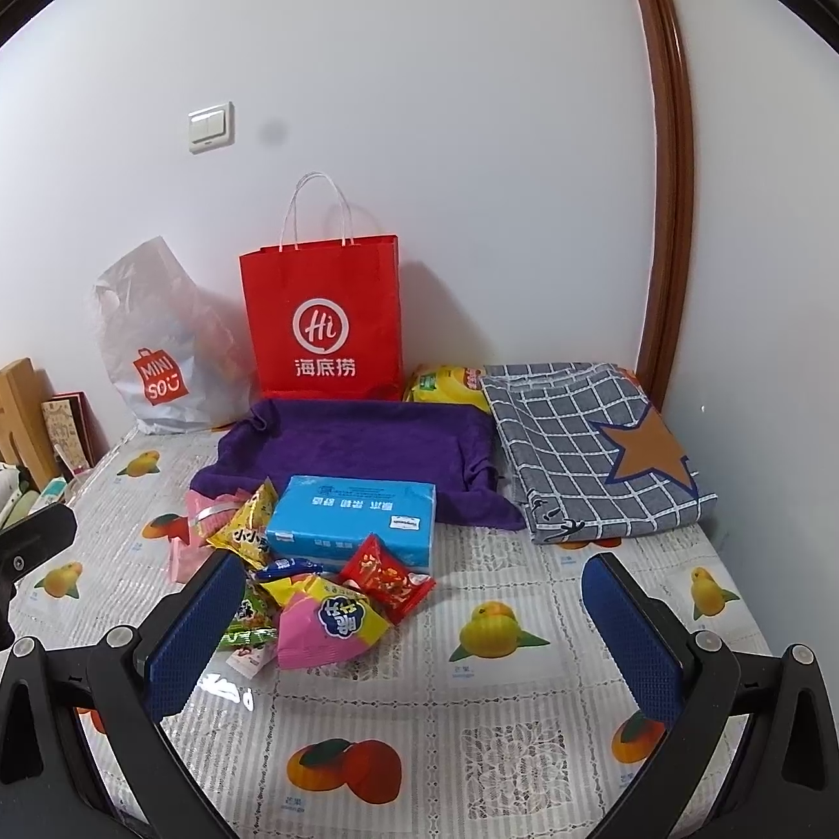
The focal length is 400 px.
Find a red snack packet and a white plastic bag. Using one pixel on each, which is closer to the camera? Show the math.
Red snack packet: at (375, 572), depth ≈ 32.4 cm
White plastic bag: at (178, 365), depth ≈ 52.9 cm
Depths: 32.4 < 52.9
Closer: red snack packet
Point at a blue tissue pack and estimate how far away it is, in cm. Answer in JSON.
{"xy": [321, 519], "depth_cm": 35.8}
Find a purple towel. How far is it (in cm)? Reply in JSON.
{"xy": [375, 441], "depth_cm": 56.7}
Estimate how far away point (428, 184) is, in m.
0.543
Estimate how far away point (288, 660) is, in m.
0.242
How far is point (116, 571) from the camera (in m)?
0.347
